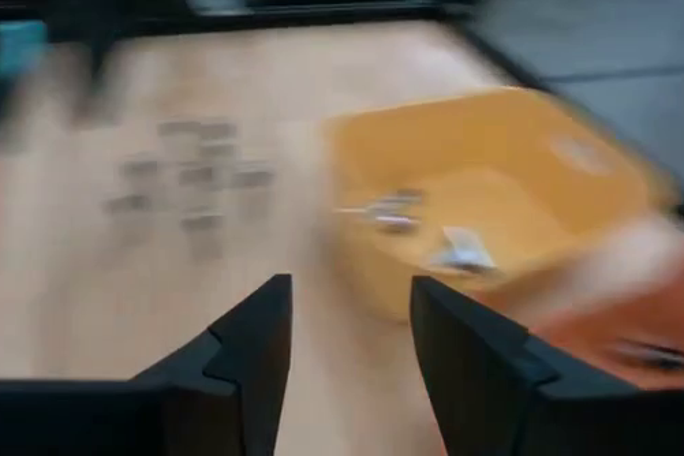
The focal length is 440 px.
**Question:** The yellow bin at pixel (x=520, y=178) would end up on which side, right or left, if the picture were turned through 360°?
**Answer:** Right

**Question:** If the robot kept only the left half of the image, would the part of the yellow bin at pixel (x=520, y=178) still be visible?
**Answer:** No

